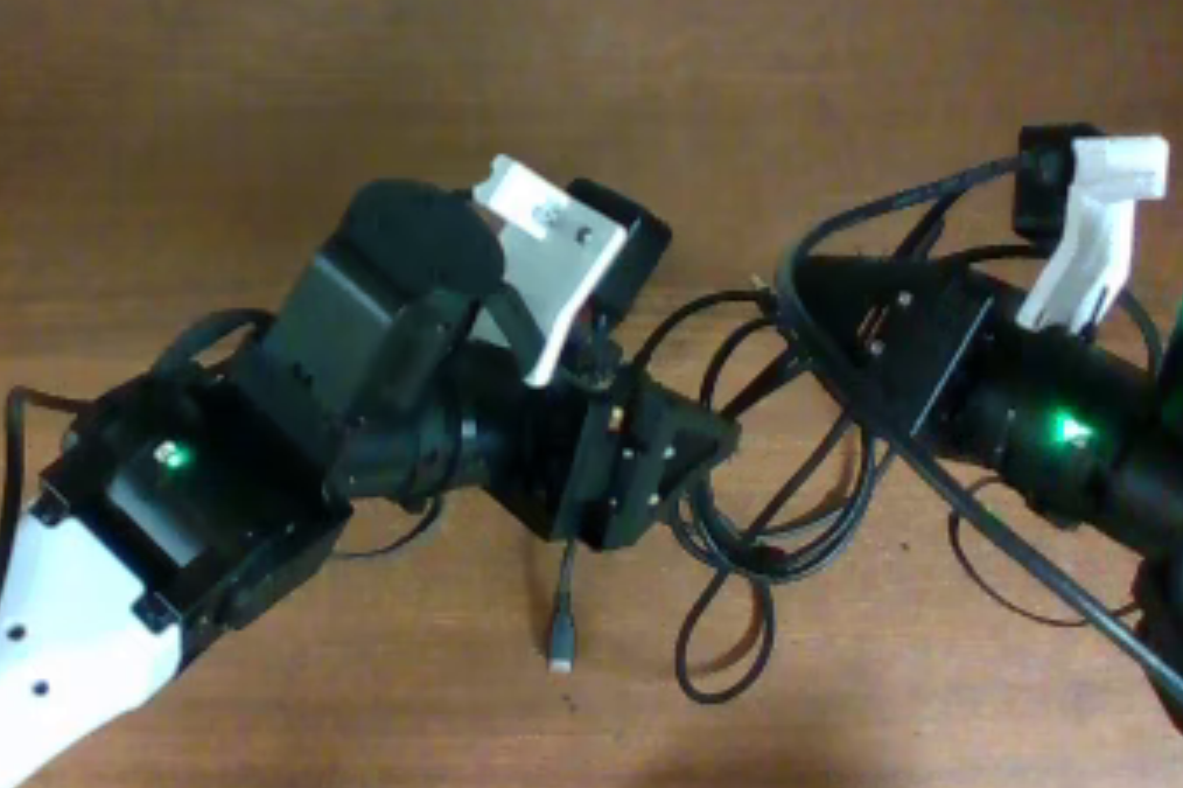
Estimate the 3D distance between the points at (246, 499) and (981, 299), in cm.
25.8
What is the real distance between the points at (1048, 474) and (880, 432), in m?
0.06
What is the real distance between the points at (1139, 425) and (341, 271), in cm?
27.4
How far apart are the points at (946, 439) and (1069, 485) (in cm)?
4.5
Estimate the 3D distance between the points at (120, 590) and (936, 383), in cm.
28.4
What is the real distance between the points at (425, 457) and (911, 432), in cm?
17.0
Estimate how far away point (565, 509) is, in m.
0.60
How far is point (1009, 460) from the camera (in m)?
0.56
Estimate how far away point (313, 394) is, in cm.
52.4
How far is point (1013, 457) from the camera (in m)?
0.56
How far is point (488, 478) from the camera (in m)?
0.61
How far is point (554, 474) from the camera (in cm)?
60.2
